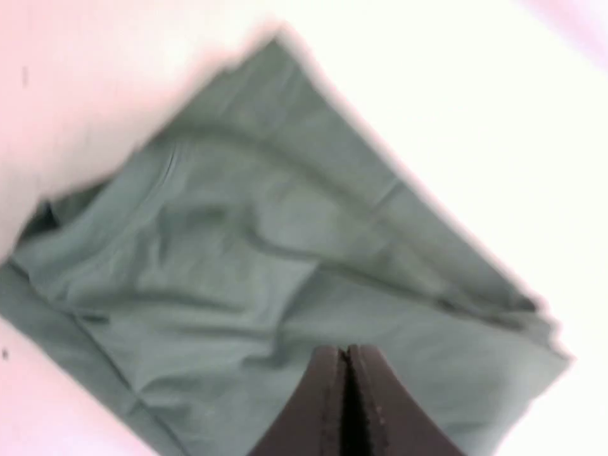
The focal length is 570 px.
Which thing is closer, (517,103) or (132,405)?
(132,405)

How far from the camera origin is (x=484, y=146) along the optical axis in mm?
462

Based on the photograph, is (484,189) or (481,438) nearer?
(481,438)

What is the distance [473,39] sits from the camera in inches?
19.07

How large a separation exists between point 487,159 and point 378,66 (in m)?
0.116

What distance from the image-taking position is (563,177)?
468 mm

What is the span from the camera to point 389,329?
371 millimetres

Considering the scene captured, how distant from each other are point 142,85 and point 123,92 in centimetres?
1.4

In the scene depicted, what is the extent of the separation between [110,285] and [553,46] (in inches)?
16.25

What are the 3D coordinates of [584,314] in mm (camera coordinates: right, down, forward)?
(222, 68, 446)

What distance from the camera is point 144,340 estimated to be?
1.099 feet

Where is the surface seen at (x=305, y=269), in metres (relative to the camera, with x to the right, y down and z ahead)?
(0.001, 0.027, 0.379)

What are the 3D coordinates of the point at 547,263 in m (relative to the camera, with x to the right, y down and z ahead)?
(0.192, 0.028, 0.447)

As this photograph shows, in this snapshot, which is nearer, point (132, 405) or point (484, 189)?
point (132, 405)

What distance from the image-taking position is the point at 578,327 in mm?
442

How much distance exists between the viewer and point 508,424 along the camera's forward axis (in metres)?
0.350

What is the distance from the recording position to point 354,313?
379 mm

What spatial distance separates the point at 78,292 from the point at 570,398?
36.1 cm

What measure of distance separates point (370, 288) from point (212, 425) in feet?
0.430

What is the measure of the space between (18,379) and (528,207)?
1.264 ft

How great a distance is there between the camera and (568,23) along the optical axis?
49.9 centimetres
